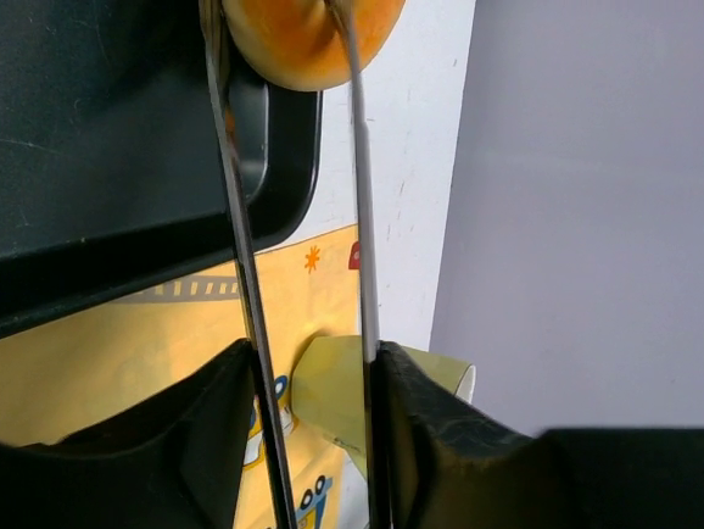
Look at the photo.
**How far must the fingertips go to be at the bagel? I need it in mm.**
Around 122 mm.

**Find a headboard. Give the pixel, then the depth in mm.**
I'd need a view that shows the headboard, and this one doesn't.

